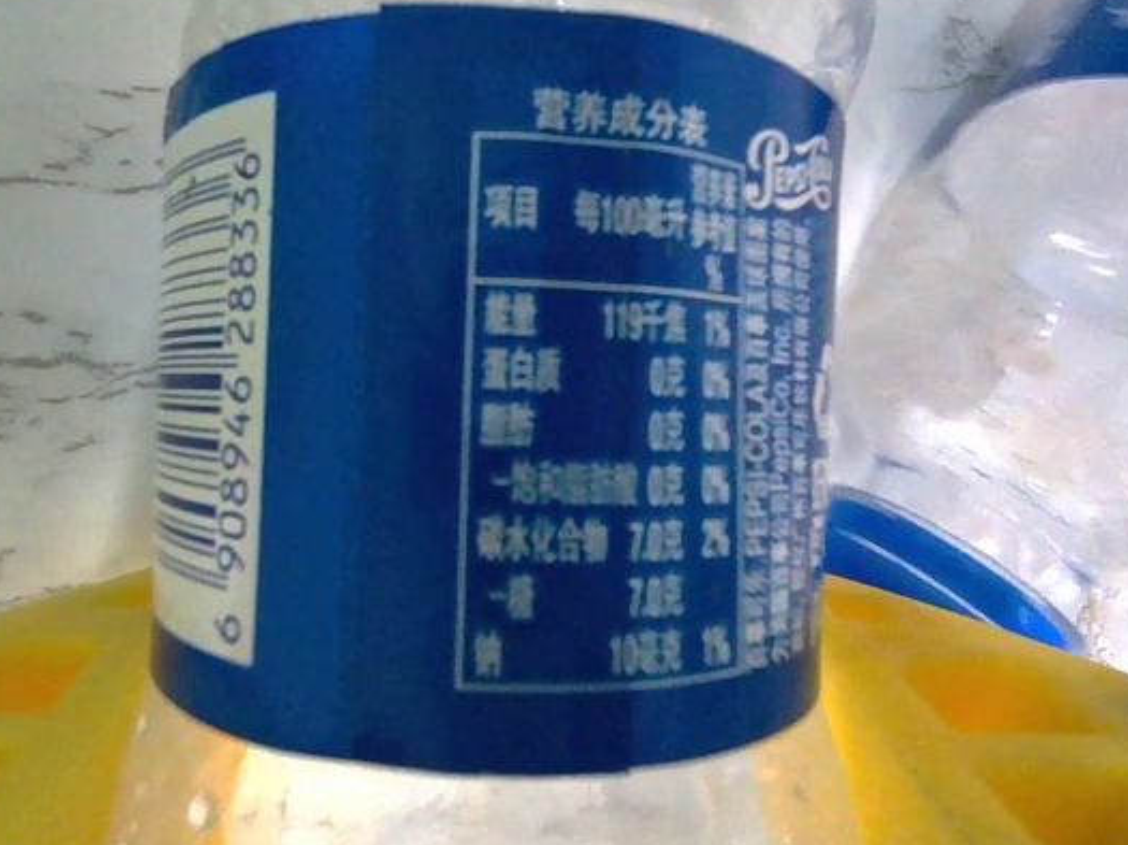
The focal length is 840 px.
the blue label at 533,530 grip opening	53 mm
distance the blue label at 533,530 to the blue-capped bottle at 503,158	25 mm
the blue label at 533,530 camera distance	56 mm
